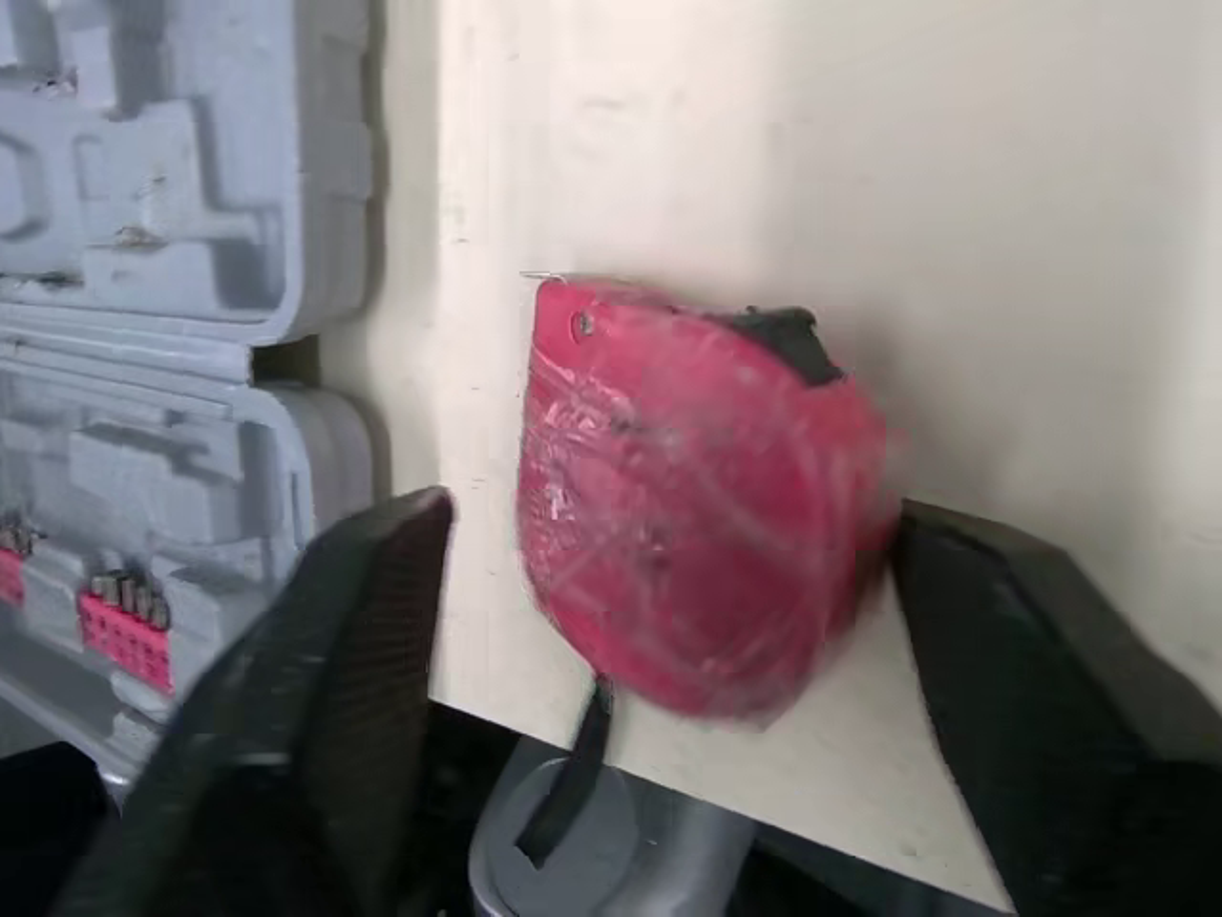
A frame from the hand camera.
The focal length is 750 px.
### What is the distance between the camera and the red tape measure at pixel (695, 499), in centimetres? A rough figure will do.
Approx. 9 centimetres.

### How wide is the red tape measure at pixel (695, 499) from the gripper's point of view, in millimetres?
Approx. 50 millimetres.

